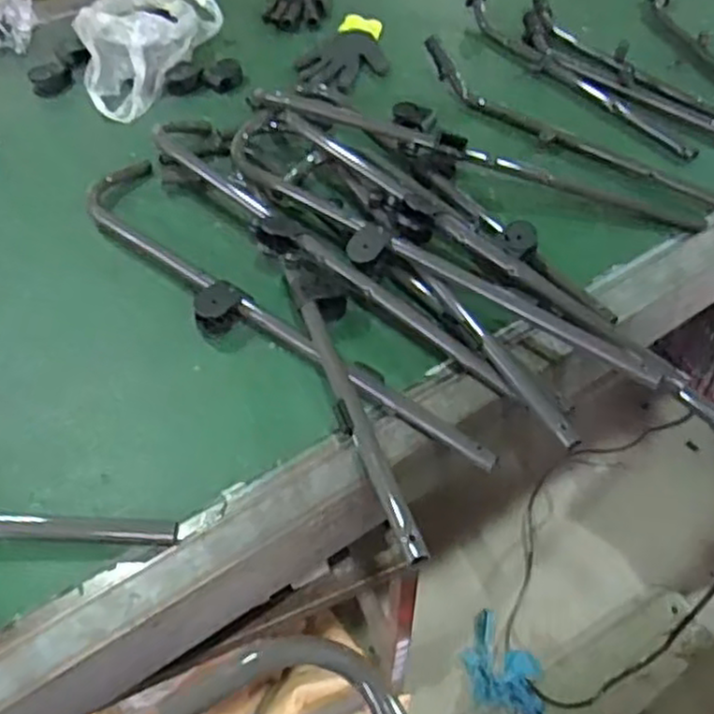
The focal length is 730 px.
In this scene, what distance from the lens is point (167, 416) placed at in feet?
2.52

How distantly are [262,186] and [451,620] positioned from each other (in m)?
0.97

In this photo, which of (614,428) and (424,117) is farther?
(614,428)

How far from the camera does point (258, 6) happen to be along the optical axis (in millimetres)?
1307

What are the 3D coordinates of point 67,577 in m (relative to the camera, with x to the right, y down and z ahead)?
(-0.248, 0.190, 0.648)

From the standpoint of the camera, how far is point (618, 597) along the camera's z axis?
1.47 metres

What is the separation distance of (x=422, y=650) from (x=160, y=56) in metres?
1.19

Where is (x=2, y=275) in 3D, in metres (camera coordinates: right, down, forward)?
(-0.417, -0.096, 0.885)

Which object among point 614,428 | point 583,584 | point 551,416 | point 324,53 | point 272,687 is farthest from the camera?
point 614,428

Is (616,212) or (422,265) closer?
(422,265)

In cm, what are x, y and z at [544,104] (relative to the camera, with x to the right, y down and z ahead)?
(28.7, -38.7, 110.2)

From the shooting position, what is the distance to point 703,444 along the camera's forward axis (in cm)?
169.0

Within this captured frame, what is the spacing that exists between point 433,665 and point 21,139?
3.861 feet

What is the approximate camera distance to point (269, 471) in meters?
0.70

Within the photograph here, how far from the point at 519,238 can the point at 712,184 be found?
0.35 meters

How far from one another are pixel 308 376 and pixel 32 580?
1.025ft

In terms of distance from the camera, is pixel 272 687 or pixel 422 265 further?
pixel 272 687

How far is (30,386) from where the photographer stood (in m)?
0.80

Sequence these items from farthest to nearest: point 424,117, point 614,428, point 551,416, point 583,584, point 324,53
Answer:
point 614,428 > point 583,584 > point 324,53 > point 424,117 > point 551,416

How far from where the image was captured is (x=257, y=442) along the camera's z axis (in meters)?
0.74

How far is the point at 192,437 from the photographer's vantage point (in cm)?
75.0

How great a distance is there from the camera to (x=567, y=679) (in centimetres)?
141.4

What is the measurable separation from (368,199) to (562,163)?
301 mm
